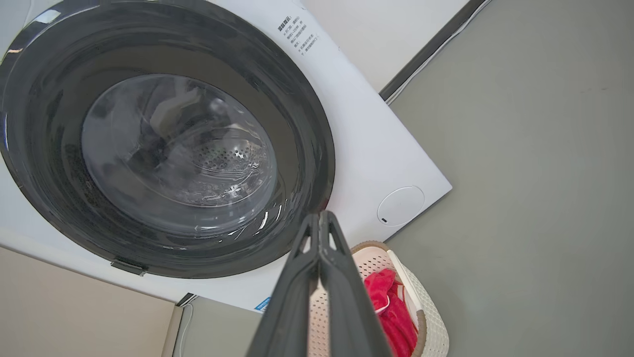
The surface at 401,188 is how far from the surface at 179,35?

45.4 cm

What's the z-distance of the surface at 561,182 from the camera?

42.0 cm

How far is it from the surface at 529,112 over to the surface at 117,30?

77.5 cm

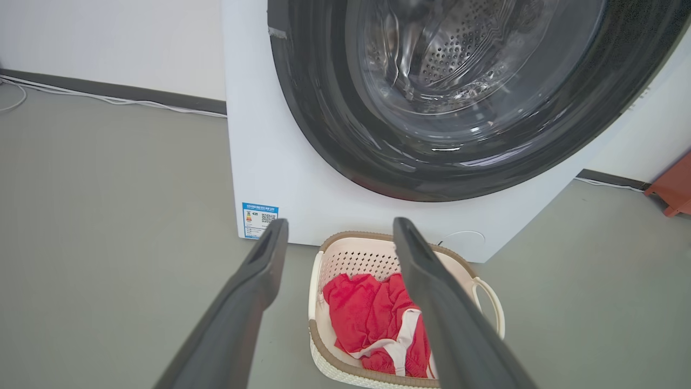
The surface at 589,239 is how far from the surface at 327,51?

116.1 cm

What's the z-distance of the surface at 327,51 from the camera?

31.4 cm

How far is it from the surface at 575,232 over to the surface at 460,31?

98.3 cm

